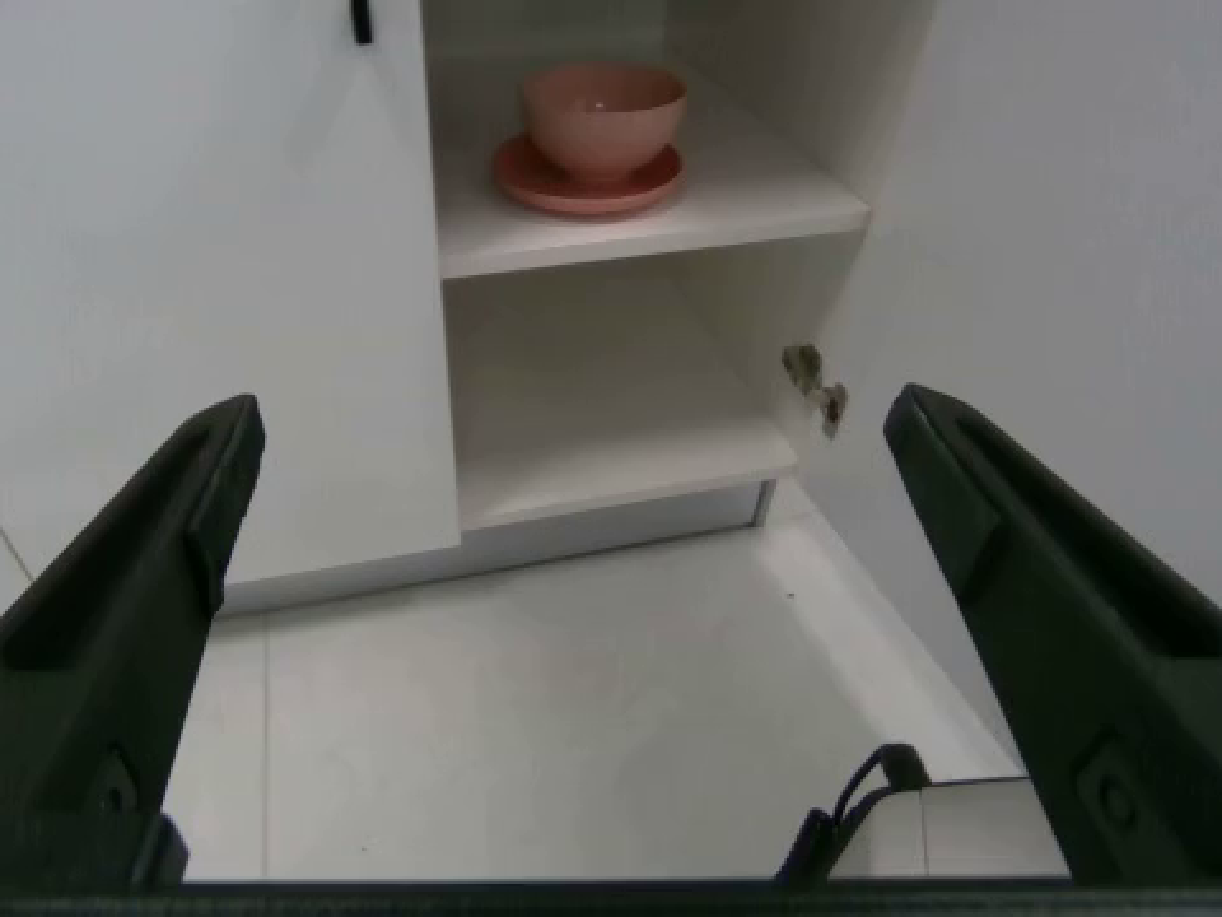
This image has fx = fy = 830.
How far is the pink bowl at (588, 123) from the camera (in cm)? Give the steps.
True size ~ 12.3 cm
Edge pixels: (528, 123), (678, 123)
Size in pixels = 678 - 528 = 150 px
Distance from the camera = focal length * true size / size in pixels = 830 * 12.3 / 150 = 68.1 cm
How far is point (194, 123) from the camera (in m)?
0.51
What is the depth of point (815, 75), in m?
0.73
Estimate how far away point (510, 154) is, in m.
0.72
